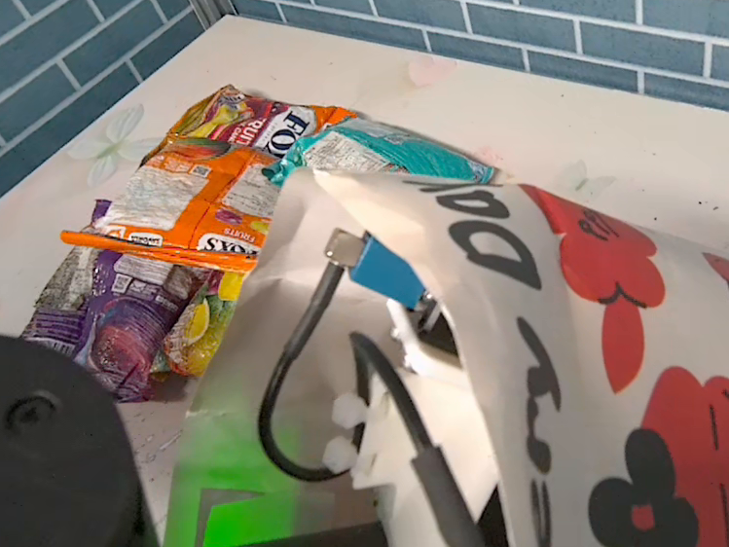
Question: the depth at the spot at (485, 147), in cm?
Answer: Approximately 57.9 centimetres.

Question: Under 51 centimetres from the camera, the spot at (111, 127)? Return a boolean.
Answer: false

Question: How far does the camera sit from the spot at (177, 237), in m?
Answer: The depth is 0.485 metres.

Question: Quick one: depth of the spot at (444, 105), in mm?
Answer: 637 millimetres.

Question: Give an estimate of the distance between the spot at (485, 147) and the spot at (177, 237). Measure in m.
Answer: About 0.259 metres.

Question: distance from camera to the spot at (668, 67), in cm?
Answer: I'd estimate 53.5 centimetres.

